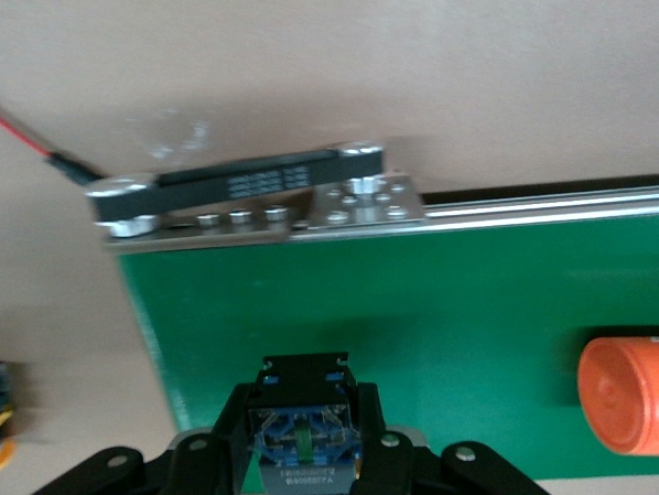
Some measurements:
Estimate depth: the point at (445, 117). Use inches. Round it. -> Roughly 9 in
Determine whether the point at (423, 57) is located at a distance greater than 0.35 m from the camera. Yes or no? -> No
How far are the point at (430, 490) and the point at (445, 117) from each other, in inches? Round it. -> Roughly 7 in
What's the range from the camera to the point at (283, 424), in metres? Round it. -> Roughly 0.14 m
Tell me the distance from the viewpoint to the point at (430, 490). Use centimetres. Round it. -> Roughly 10 cm
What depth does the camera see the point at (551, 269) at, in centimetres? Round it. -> Roughly 17 cm
